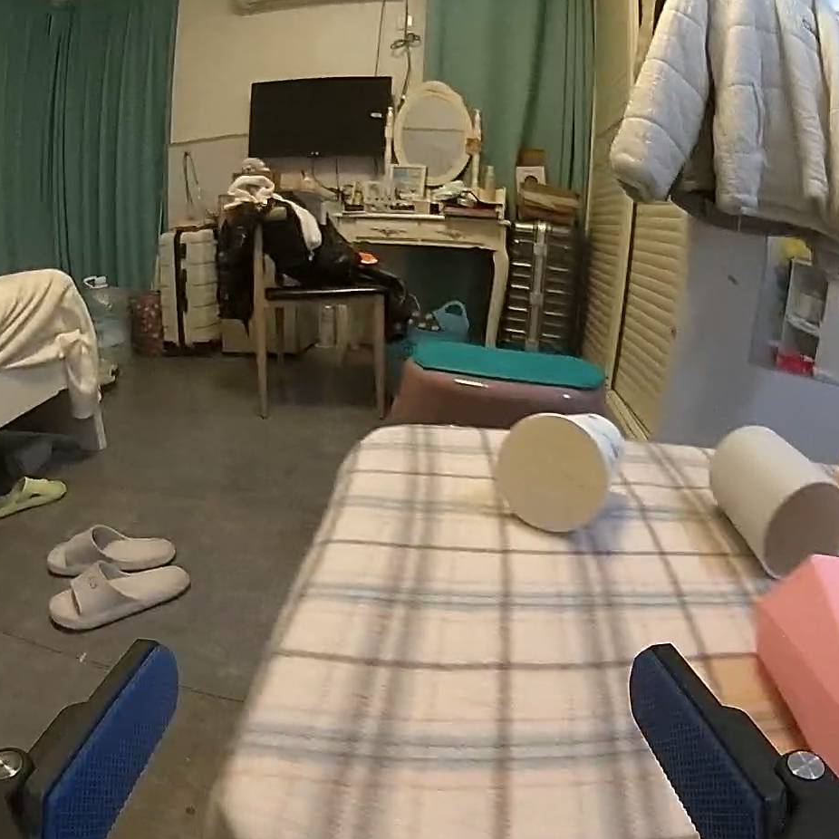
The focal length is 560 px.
**I'd like to know which is nearer the camera: the white cup located at column 556, row 463 or the jacket located at column 783, row 116.**
The white cup.

**Determine the physical width of the white cup located at column 556, row 463.**
70 mm.

